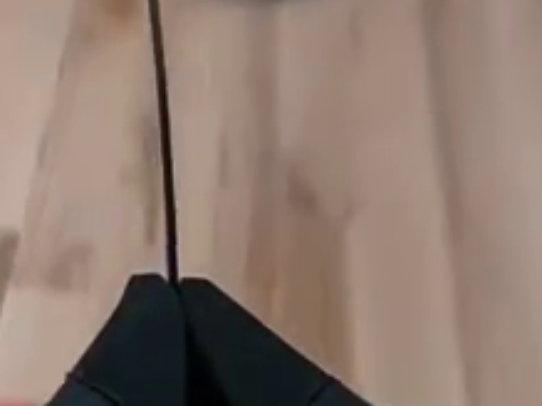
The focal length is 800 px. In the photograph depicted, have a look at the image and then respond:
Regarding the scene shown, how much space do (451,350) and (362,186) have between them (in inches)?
3.92

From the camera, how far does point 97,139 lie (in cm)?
45.4

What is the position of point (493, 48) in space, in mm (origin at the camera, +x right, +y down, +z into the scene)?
(133, -96, 527)

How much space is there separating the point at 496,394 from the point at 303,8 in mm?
266

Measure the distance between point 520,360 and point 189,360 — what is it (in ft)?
1.15

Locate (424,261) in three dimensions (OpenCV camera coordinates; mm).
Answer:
(75, 29, 433)

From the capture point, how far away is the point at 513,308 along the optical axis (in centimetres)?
42.3

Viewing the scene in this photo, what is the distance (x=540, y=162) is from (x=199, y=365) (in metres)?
0.42

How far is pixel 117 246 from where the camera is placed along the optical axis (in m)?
0.42

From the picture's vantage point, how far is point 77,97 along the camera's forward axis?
0.47 meters

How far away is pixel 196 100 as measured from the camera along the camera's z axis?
1.573 feet

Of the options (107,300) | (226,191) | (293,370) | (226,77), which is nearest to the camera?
(293,370)

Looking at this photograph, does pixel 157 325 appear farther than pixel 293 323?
No

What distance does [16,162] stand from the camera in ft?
1.44

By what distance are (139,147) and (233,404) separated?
0.39m

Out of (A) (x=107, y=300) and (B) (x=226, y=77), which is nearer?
(A) (x=107, y=300)

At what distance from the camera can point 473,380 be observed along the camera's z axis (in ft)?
1.31

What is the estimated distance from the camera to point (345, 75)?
50.2 centimetres

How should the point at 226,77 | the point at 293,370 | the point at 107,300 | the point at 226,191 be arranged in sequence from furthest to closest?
the point at 226,77 → the point at 226,191 → the point at 107,300 → the point at 293,370

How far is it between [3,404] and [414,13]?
353 mm

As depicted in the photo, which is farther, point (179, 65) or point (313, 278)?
point (179, 65)

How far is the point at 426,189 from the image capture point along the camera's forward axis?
0.46m

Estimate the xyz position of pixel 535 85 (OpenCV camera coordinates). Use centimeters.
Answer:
(15.3, -7.0, 51.2)
